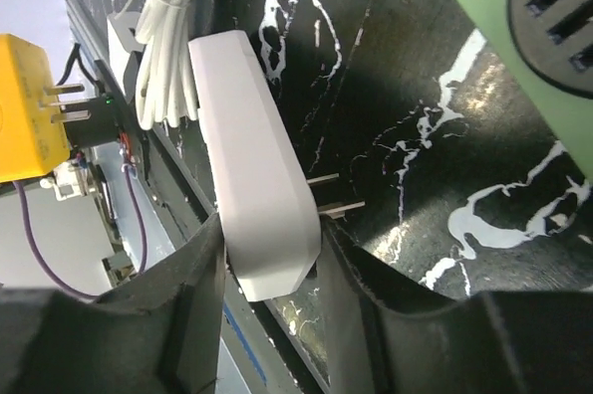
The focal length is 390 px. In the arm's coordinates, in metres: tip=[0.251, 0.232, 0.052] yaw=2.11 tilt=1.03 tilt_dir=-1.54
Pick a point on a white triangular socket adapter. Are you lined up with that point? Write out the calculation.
White triangular socket adapter: pixel (255, 175)
Where the gripper would land, going straight down: (359, 186)
Gap right in the image ≈ 0.001 m
Gap up in the image ≈ 0.021 m
Image right, in the arm's axes = (cos(yaw), sin(yaw)) = (cos(2.11), sin(2.11)) = (-0.513, 0.858)
Image up, in the arm's axes = (-sin(yaw), cos(yaw)) = (-0.858, -0.513)
Move = gap right · image right + gap up · image up = 0.001 · (-0.513, 0.858) + 0.021 · (-0.858, -0.513) = (-0.019, -0.010) m
New position = tip + move = (0.251, 0.232) + (-0.019, -0.010) = (0.232, 0.222) m
Distance to move = √((-0.019)² + (-0.010)²) = 0.021 m
Lined up (within 0.02 m)? 0.021 ≥ 0.02, so no
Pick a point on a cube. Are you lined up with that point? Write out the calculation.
Cube: pixel (0, 115)
Where the gripper would land, going straight down: (359, 186)
Gap right in the image ≈ -0.084 m
Gap up in the image ≈ 0.034 m
Image right, in the arm's axes = (cos(yaw), sin(yaw)) = (cos(2.11), sin(2.11)) = (-0.513, 0.858)
Image up, in the arm's axes = (-sin(yaw), cos(yaw)) = (-0.858, -0.513)
Move = gap right · image right + gap up · image up = -0.084 · (-0.513, 0.858) + 0.034 · (-0.858, -0.513) = (0.014, -0.090) m
New position = tip + move = (0.251, 0.232) + (0.014, -0.090) = (0.265, 0.142) m
Distance to move = √(0.014² + (-0.090)²) = 0.091 m
Lined up (within 0.02 m)? 0.091 ≥ 0.02, so no
